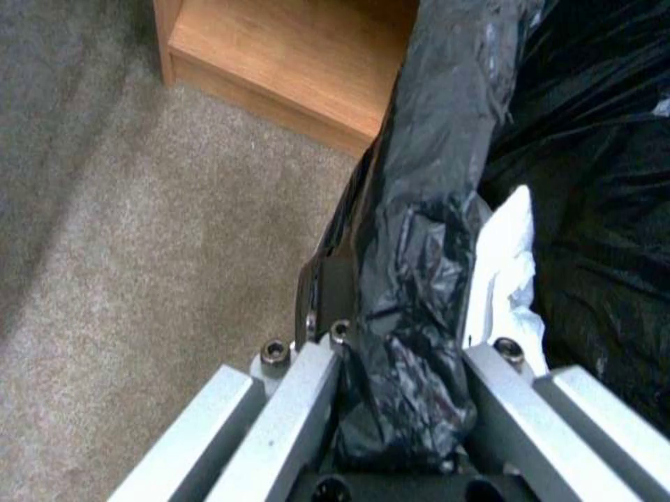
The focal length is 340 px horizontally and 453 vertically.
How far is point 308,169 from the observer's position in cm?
56.2

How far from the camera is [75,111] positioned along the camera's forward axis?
466 mm

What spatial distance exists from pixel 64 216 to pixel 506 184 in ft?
1.65

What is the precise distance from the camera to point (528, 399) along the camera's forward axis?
0.07m

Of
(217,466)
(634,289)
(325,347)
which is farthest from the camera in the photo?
(634,289)

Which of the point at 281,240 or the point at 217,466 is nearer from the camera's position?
the point at 217,466

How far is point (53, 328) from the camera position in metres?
0.40

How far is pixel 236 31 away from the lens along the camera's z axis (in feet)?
1.65

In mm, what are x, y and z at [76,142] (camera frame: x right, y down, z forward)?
(-349, -109, 457)

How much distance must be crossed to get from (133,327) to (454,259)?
1.489 ft

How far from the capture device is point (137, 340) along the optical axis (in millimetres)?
422

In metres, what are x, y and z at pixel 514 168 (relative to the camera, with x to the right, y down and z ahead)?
(0.112, -0.038, 0.210)

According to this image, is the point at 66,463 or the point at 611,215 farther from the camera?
the point at 66,463

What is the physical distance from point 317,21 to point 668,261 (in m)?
0.52

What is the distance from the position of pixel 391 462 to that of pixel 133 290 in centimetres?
45.3

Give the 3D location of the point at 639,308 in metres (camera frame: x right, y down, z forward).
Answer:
(0.166, 0.024, 0.184)

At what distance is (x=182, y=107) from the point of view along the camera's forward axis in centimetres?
51.8

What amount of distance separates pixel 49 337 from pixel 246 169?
293 mm

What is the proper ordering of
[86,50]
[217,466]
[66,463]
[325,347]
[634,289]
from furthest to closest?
[86,50], [66,463], [634,289], [325,347], [217,466]

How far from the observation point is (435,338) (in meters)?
0.07

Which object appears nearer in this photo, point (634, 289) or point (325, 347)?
point (325, 347)

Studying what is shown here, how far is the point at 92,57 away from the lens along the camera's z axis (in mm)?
493

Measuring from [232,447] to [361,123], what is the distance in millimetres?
500
